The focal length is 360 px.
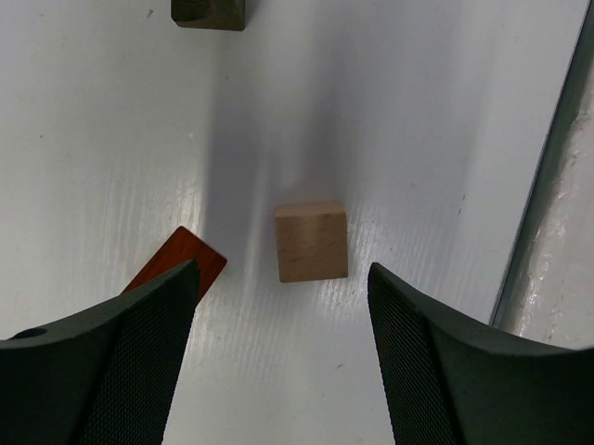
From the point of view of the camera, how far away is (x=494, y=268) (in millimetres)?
192

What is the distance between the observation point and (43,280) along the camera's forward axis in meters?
0.18

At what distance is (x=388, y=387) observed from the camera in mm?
114

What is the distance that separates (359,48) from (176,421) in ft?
0.71

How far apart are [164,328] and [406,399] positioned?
0.07 meters

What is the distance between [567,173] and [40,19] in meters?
0.26

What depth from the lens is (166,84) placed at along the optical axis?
0.16 metres

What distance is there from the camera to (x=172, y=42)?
0.528ft

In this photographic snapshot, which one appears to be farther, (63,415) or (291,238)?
(291,238)

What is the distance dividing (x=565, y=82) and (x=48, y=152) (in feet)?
0.81

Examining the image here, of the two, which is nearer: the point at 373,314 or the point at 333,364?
the point at 373,314

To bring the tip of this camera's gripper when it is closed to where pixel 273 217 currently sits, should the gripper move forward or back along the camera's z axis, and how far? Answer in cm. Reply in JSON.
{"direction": "forward", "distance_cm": 3.1}

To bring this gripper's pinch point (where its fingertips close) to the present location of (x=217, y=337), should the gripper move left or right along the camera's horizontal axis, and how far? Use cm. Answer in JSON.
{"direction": "left", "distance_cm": 3.5}

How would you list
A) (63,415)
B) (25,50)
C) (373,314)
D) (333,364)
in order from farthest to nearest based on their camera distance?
(333,364) > (25,50) > (373,314) > (63,415)

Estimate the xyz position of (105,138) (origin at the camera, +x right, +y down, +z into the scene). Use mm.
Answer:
(-89, -40, 168)

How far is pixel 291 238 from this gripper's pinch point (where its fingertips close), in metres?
0.01

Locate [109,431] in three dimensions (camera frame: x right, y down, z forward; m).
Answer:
(-0.042, 0.047, 0.082)

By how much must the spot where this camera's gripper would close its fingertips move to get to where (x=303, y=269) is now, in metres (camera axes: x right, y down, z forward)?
(0.009, 0.001, 0.006)

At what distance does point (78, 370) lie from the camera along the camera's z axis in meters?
0.07

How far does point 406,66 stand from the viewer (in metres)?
0.17

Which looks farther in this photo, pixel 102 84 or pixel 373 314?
pixel 102 84

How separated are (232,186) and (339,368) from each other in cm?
11.4

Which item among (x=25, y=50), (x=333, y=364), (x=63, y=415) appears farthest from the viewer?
(x=333, y=364)

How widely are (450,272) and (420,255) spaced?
0.76 inches

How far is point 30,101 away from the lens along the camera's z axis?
0.16 meters

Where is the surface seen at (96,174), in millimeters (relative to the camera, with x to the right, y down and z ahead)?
(-95, -24, 171)

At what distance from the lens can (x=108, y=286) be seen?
0.600 ft
